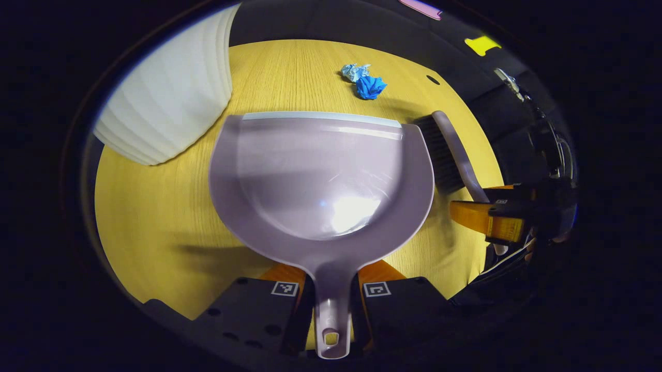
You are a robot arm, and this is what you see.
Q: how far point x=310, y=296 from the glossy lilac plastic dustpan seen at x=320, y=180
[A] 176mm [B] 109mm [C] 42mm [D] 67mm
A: [B] 109mm
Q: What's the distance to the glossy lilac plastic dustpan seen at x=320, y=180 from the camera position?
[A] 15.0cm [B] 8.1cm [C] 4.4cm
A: [A] 15.0cm
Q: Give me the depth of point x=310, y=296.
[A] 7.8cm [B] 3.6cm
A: [A] 7.8cm
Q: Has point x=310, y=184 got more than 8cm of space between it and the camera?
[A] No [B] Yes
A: [B] Yes
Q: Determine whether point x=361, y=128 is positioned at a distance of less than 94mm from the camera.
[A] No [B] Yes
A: [A] No
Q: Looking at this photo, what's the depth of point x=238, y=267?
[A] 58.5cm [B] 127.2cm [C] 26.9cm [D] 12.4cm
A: [D] 12.4cm
